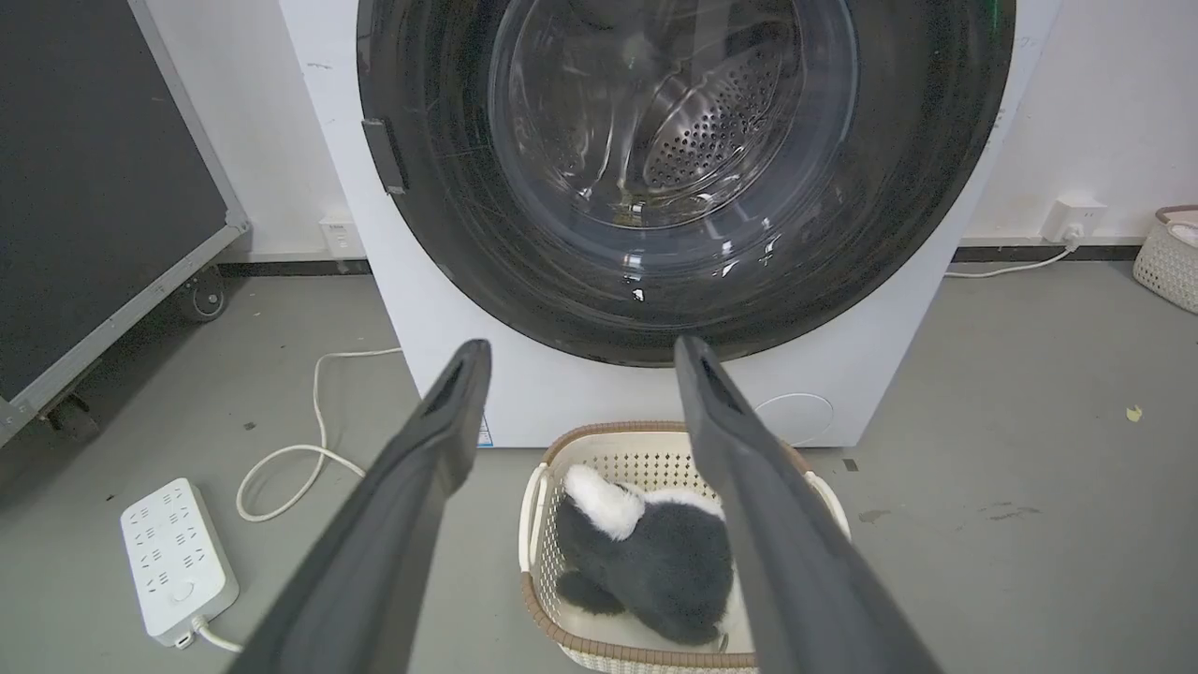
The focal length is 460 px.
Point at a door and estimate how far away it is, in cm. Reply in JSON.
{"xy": [937, 187], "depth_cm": 36.2}
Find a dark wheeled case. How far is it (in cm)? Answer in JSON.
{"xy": [93, 187], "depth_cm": 72.0}
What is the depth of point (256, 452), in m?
0.727
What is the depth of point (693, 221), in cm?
47.9
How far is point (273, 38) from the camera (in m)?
0.817
